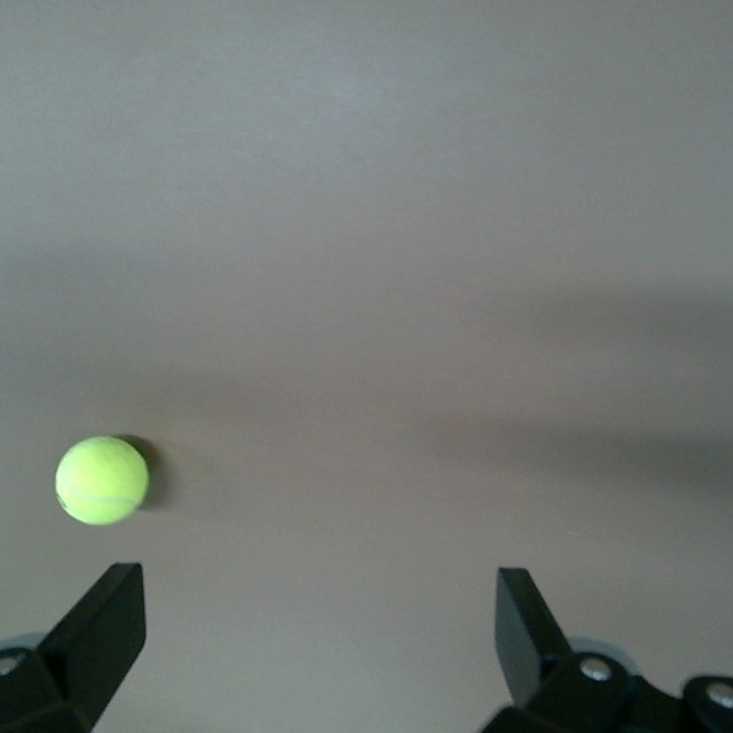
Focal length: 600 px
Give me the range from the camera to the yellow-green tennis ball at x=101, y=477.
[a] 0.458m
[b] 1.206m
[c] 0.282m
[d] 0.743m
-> a
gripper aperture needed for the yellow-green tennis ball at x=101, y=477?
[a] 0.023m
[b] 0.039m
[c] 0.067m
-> c
